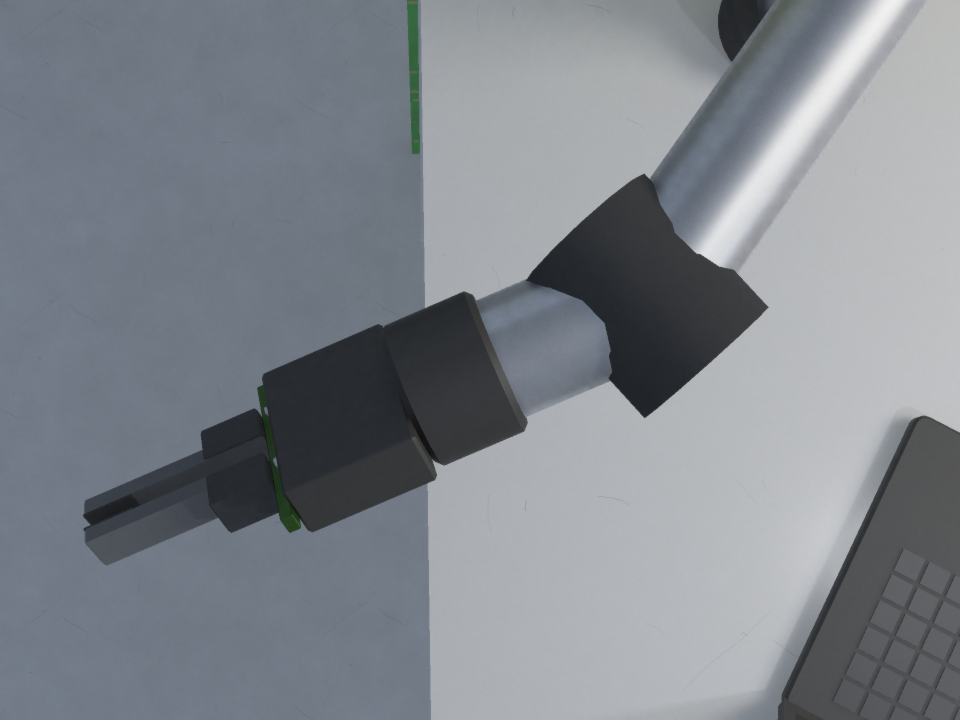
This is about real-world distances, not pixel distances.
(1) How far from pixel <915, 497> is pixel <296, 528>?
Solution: 0.488 m
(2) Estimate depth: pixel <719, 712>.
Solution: 0.882 m
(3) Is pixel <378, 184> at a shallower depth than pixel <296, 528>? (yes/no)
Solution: no
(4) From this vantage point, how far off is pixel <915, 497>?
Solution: 0.896 m
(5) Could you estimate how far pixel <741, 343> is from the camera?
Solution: 0.919 m
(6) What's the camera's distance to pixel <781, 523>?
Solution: 0.902 m
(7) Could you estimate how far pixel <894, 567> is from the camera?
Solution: 0.888 m
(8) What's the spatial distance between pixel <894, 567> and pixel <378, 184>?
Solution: 0.984 m
